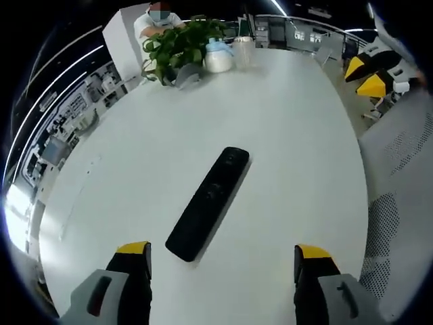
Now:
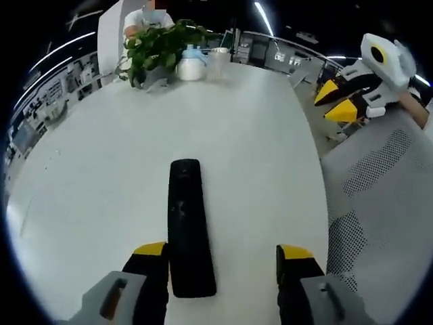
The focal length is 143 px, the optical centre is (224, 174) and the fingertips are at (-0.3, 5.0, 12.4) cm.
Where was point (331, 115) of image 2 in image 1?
[362, 90]
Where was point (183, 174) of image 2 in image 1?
[228, 161]
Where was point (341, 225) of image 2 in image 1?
[378, 207]
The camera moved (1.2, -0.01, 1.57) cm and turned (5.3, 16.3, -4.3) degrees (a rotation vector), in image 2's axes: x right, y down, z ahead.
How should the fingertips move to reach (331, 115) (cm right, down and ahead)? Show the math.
Same point in image 1: (362, 90)
Lens distortion: too large to triangulate
Depth by eye ≈ 13.4 cm
Right of the camera ≈ 13.7 cm
Down from the camera ≈ -7.5 cm
From the fingertips = (right, down, depth) − fingertips = (13.7, -7.5, 13.4) − (-0.3, 5.0, 12.4) = (14.0, -12.5, 1.0) cm
Between the fingers? no
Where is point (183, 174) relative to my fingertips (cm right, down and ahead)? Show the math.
Same point in image 1: (228, 161)
Lens distortion: too large to triangulate
Depth by eye ≈ 15.9 cm
Right of the camera = (x − centre x) × depth ÷ focal length = (183 − 224) × 15.9 ÷ 143 = -4.6 cm
Down from the camera = (y − centre y) × depth ÷ focal length = (174 − 174) × 15.9 ÷ 143 = 0.0 cm
From the fingertips = (right, down, depth) − fingertips = (-4.6, 0.0, 15.9) − (-0.3, 5.0, 12.4) = (-4.3, -5.0, 3.5) cm
Between the fingers? no
